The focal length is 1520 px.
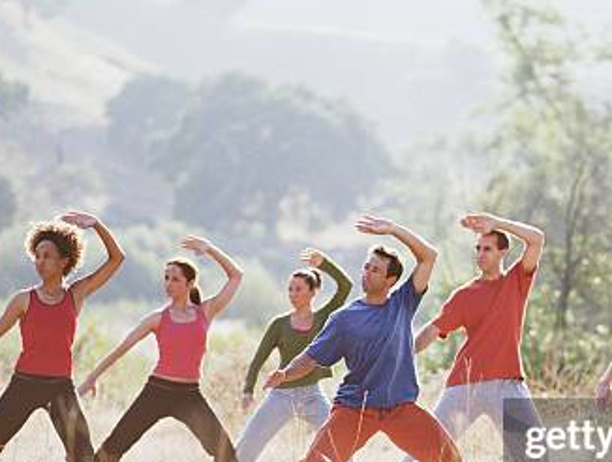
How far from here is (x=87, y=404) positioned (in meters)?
16.1

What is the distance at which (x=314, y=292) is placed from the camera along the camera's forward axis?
941 centimetres

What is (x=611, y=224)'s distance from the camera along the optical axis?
3236cm

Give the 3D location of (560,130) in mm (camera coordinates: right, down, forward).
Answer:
(6222, -2464, 37018)

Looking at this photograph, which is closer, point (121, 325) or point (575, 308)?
point (575, 308)

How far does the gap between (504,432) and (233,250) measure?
236 ft

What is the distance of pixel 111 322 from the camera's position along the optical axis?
51.3 meters

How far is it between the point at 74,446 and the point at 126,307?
5016 cm

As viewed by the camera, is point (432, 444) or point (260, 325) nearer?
point (432, 444)

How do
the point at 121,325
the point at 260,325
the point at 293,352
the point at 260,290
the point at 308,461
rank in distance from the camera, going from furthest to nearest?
the point at 260,290
the point at 121,325
the point at 260,325
the point at 293,352
the point at 308,461

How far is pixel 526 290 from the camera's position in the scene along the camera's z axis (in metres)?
8.30

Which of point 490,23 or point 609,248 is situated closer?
point 609,248

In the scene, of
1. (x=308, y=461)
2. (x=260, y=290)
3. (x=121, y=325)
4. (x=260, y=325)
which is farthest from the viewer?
(x=260, y=290)

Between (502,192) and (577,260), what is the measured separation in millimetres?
8292

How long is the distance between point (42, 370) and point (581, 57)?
1296 inches

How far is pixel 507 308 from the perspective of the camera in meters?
8.24

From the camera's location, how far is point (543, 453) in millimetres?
8536

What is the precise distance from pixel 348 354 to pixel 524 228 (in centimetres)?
129

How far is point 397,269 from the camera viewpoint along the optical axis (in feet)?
25.4

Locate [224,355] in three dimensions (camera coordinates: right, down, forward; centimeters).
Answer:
(-93, 142, 1735)

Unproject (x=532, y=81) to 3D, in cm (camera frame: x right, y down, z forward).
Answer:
(596, -394, 3996)

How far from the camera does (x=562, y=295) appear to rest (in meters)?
22.2

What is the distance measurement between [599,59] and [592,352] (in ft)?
75.6
